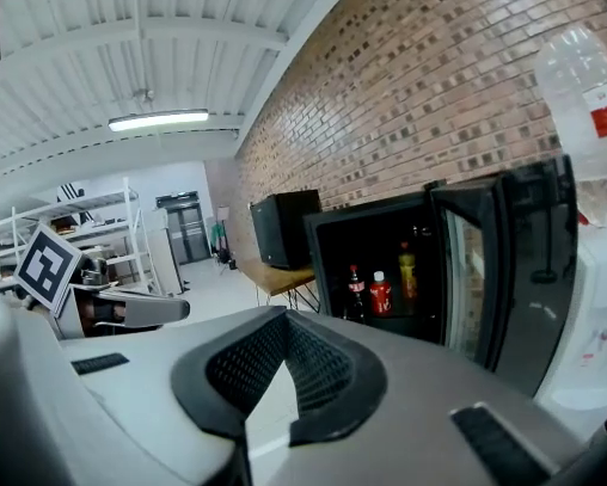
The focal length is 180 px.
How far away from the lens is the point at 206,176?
15.965 ft

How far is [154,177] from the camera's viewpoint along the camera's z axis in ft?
13.059

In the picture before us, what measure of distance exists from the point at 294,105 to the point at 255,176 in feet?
4.325

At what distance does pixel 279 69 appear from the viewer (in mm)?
1310

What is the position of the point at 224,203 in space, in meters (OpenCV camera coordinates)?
(-2.138, -1.027, 4.478)

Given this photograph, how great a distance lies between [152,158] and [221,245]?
3.441 meters

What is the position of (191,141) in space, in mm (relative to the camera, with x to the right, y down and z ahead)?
(-1921, -1705, 2442)

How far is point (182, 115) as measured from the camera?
144.6cm

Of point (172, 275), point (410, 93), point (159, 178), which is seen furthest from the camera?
point (159, 178)

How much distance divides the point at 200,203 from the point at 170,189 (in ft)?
3.309

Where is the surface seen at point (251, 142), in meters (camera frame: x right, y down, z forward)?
(-0.749, -1.450, 2.291)

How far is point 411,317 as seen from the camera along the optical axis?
547 millimetres

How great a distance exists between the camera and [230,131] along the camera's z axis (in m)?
2.740

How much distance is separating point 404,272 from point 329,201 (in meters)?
0.890

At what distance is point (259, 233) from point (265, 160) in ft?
3.971

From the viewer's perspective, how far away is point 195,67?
1217mm

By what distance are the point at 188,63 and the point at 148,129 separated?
128.8 centimetres

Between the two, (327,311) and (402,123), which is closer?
(327,311)

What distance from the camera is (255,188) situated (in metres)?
2.574

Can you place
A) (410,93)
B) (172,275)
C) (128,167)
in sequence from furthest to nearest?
(172,275) > (128,167) > (410,93)

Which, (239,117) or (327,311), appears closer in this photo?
(327,311)

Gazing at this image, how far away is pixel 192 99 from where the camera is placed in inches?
68.10

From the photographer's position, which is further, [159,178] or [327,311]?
[159,178]
